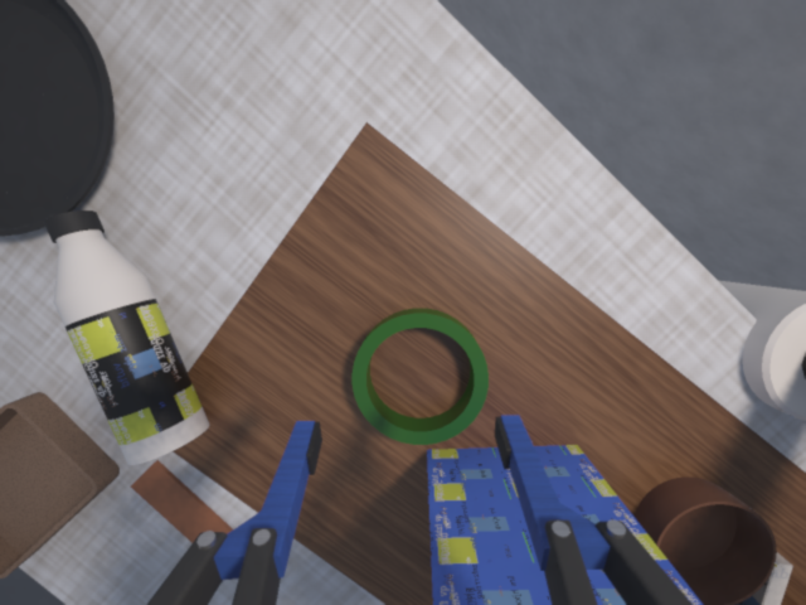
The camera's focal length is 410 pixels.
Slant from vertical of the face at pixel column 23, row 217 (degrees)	62°
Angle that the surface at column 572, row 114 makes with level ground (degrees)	90°
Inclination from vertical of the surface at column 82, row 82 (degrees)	90°
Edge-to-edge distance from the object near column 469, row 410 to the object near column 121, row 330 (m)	0.11 metres
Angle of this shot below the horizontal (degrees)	82°
